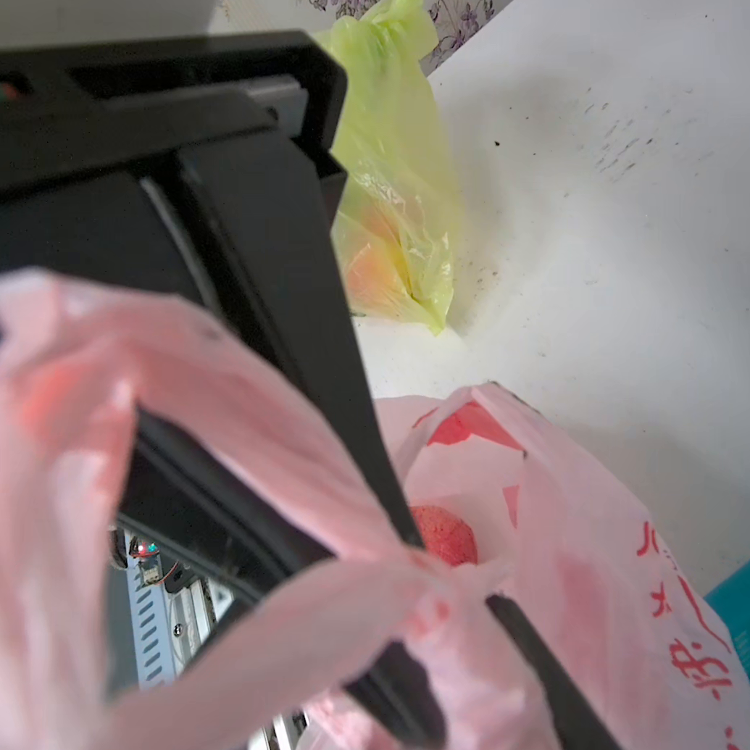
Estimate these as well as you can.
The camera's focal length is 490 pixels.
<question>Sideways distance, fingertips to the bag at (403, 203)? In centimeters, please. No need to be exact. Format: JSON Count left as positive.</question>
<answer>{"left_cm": -3}</answer>
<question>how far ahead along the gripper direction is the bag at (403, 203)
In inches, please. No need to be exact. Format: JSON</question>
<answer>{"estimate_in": 13}</answer>
